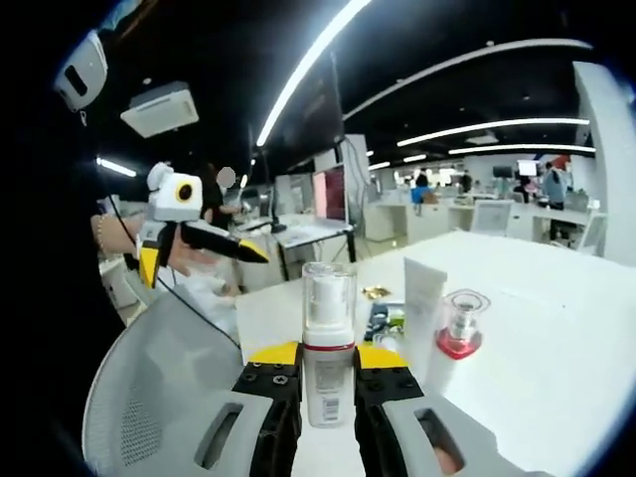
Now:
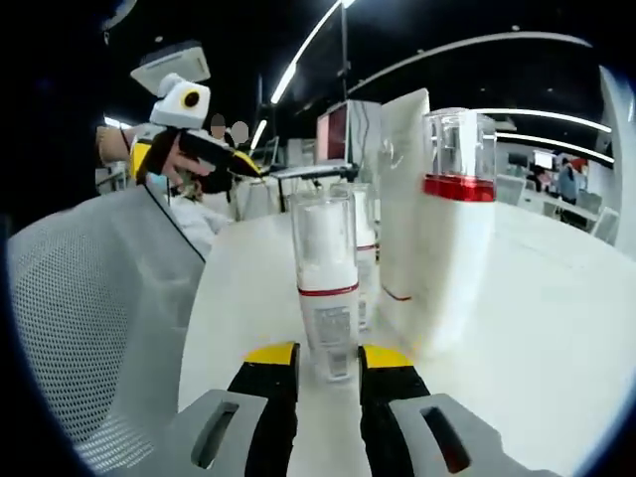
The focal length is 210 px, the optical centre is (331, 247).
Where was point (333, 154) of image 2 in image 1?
[332, 214]
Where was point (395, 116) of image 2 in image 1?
[419, 281]
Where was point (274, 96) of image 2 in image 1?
[261, 137]
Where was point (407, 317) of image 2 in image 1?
hidden
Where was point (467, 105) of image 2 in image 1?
[449, 127]
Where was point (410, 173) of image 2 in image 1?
[427, 327]
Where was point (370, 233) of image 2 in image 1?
hidden
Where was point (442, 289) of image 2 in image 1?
[443, 391]
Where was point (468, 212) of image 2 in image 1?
[460, 362]
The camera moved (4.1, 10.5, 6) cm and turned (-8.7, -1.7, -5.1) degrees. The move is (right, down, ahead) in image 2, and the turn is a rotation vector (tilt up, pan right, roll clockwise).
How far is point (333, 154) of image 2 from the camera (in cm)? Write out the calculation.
In image 1: (332, 214)
Lens distortion: too large to triangulate
Estimated depth ~ 77.4 cm
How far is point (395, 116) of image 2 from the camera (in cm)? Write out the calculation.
In image 1: (419, 281)
Lens distortion: too large to triangulate
Estimated depth ~ 12.3 cm
